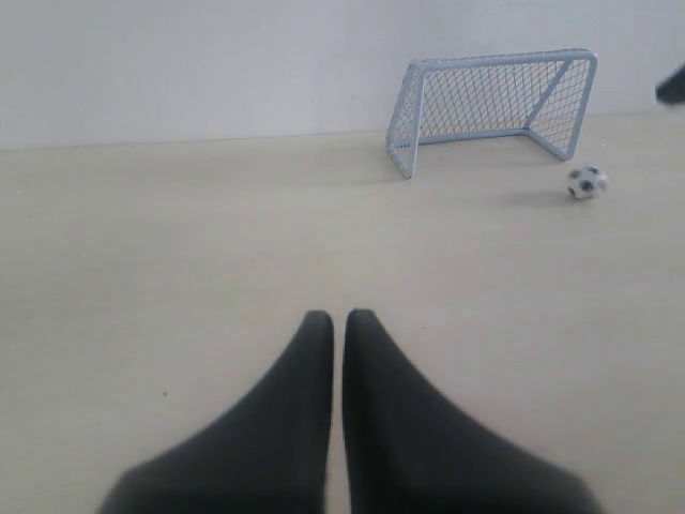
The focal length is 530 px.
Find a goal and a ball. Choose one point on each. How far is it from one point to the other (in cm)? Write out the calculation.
Goal: pixel (498, 60), depth ≈ 57.3 cm
Ball: pixel (585, 182), depth ≈ 52.4 cm
Difference in the image plane ≈ 15.4 cm
Depth difference = 57.3 − 52.4 = 4.9 cm
Total distance = √(difference in the image plane² + depth difference²) = √(15.4² + 4.9²) = 16.2 cm
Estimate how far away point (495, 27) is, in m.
0.68
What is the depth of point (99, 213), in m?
0.54
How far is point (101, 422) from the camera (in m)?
0.33
